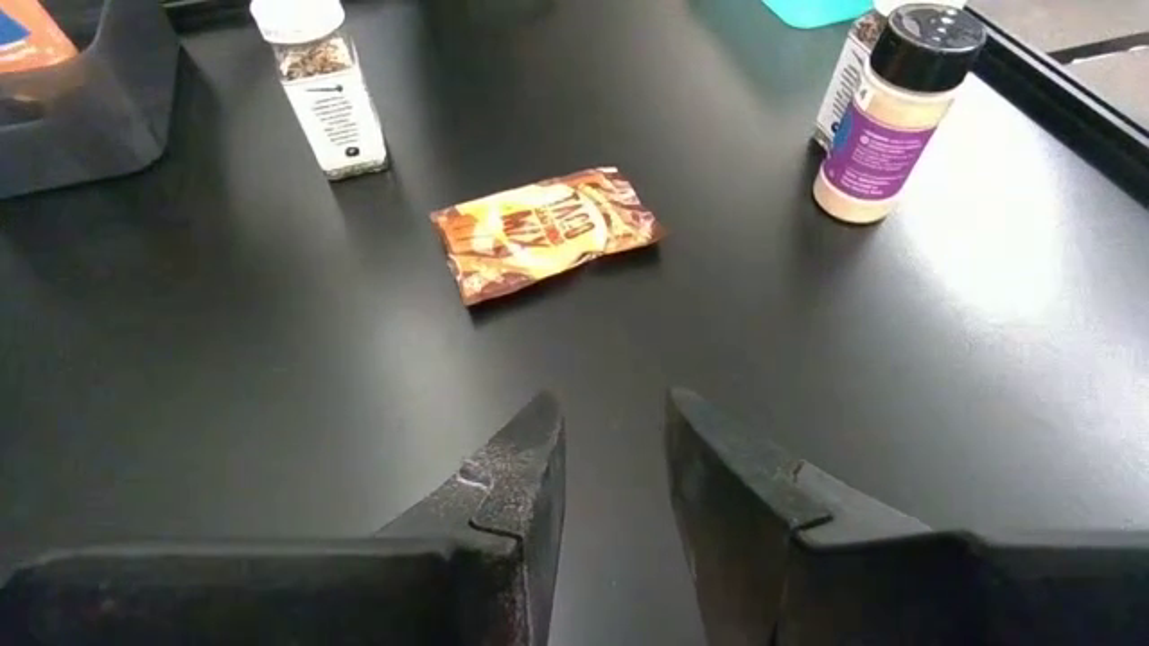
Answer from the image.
(1) Guess the length of the packet at (521, 234). In millimetres, please. Reply in plain English.
Solution: Looks like 120 mm.
